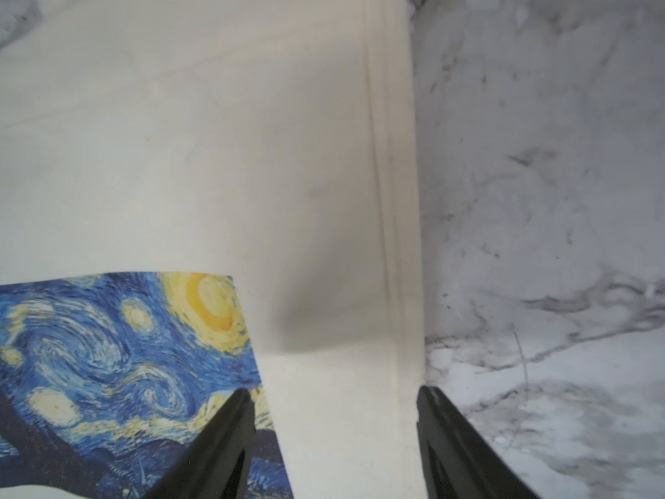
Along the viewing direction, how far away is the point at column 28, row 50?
Seen from the camera, the point at column 28, row 50 lies at a depth of 9.5 centimeters.
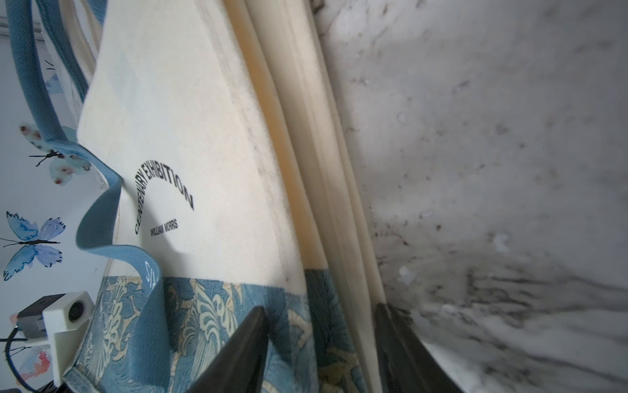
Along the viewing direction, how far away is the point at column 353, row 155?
Seen from the camera, the point at column 353, row 155 lies at a depth of 8.9 centimeters.
